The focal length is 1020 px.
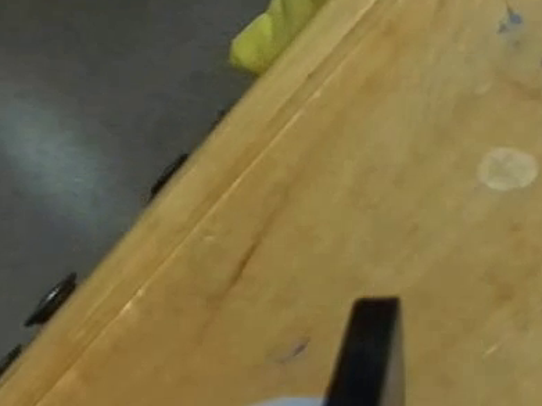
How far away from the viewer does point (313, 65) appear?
0.296m

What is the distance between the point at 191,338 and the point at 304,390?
40 mm

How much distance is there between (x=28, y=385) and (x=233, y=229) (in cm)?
9.7

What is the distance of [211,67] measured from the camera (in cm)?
112.5

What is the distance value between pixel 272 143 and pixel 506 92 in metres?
0.071

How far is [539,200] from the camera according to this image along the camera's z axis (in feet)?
0.962

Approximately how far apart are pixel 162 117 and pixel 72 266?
222 mm

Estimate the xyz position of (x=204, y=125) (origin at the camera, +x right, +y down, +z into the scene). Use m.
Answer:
(-0.068, -0.085, 1.150)

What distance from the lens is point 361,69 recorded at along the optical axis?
29.1 centimetres

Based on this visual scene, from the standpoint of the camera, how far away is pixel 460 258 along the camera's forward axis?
0.307m

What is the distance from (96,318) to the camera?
0.349 metres

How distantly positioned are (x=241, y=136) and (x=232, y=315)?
60 millimetres

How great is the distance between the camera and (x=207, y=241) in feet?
1.066

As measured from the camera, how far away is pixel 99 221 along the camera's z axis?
4.016ft

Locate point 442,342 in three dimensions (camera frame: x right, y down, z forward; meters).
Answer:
(0.054, 0.045, 0.320)

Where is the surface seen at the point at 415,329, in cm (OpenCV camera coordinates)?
(4.5, 4.0, 32.0)

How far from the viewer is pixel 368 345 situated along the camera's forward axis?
13.9 centimetres
